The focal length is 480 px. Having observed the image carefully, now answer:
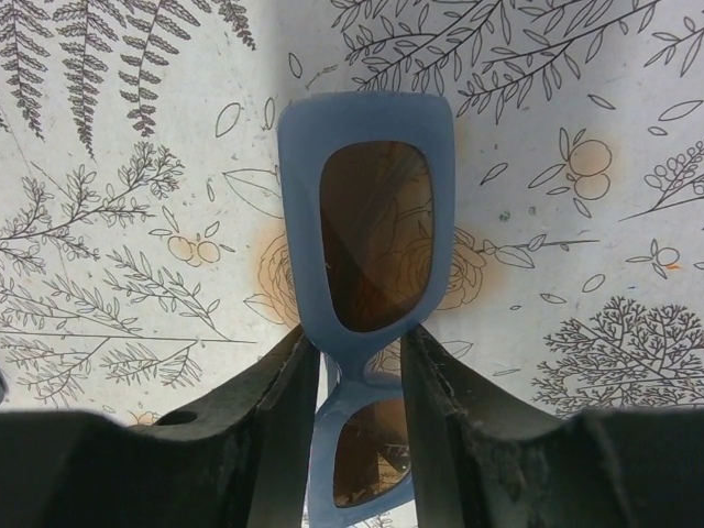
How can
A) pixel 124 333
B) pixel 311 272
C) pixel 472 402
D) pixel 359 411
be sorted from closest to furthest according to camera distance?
pixel 472 402 < pixel 311 272 < pixel 359 411 < pixel 124 333

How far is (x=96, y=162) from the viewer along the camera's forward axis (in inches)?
6.11

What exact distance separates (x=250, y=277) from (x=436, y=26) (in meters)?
0.096

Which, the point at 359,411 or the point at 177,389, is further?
the point at 177,389

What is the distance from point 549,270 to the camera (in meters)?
0.138

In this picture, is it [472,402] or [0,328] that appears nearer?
[472,402]

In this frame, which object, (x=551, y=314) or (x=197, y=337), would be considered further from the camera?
(x=197, y=337)

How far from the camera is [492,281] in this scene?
144 millimetres

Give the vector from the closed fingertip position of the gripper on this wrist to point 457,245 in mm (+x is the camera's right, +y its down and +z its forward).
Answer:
(29, -25, -8)

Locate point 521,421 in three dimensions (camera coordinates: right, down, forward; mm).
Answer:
(25, 23, 68)

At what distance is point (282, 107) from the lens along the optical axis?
5.26 inches

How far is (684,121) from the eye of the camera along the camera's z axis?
0.113 metres

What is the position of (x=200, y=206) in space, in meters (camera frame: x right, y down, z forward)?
(-0.049, -0.019, 0.154)

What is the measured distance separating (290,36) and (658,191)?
0.104 metres

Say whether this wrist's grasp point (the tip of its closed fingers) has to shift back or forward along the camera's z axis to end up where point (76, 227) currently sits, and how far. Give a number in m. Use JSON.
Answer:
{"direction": "forward", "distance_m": 0.020}

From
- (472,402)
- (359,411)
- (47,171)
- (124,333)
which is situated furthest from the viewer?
(124,333)

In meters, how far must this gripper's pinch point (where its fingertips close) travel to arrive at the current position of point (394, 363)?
0.016

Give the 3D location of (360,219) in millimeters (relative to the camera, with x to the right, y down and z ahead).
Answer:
(2, -11, 118)

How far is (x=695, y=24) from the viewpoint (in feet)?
0.342

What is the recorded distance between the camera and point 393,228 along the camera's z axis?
12.2 cm

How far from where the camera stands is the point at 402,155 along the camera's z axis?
11.4 centimetres

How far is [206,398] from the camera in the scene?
84 millimetres

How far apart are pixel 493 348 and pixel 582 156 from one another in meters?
0.066

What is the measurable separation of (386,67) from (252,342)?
0.351 ft

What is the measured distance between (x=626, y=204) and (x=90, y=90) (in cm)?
15.7

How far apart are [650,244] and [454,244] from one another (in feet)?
0.175

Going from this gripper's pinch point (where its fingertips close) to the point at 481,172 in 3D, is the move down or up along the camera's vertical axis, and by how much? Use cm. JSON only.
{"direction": "up", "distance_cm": 4.5}
